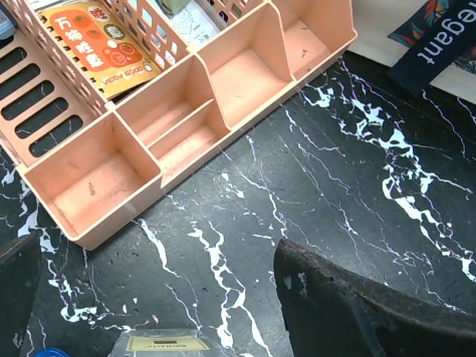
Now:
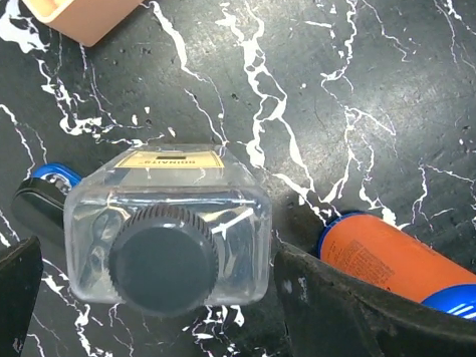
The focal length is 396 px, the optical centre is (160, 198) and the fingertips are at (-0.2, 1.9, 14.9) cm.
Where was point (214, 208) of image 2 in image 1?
out of view
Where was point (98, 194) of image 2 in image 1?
out of view
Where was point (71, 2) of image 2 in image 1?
[93, 227]
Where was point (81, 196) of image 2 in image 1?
out of view
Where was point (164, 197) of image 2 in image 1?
out of view
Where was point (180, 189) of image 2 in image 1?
out of view
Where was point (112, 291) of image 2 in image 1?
out of view
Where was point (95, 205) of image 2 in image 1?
out of view
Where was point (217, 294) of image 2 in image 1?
out of view
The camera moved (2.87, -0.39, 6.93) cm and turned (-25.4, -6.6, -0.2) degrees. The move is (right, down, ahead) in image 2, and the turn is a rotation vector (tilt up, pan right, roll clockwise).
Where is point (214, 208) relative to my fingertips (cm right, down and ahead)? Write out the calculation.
In image 1: out of view, so can't triangulate
Depth by eye ≈ 12.8 cm
Right of the camera = (x - centre x) · depth / focal length = (214 - 160) · 12.8 / 396 = 1.7 cm
Down from the camera = (y - centre y) · depth / focal length = (208 - 198) · 12.8 / 396 = 0.3 cm
From the fingertips = (right, down, depth) - fingertips = (1.7, 0.3, 12.8) - (-0.2, 1.9, 14.9) = (1.9, -1.6, -2.1) cm
Would closing now pinch that exact spot? no
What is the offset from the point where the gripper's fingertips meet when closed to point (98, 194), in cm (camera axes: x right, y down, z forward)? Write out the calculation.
In image 1: out of view, so can't triangulate
Depth by eye ≈ 13.9 cm
Right of the camera = (x - centre x) · depth / focal length = (98 - 160) · 13.9 / 396 = -2.2 cm
Down from the camera = (y - centre y) · depth / focal length = (194 - 198) · 13.9 / 396 = -0.1 cm
From the fingertips = (right, down, depth) - fingertips = (-2.2, -0.1, 13.9) - (-0.2, 1.9, 14.9) = (-2.0, -2.0, -1.0) cm
Would closing now pinch that exact spot? no
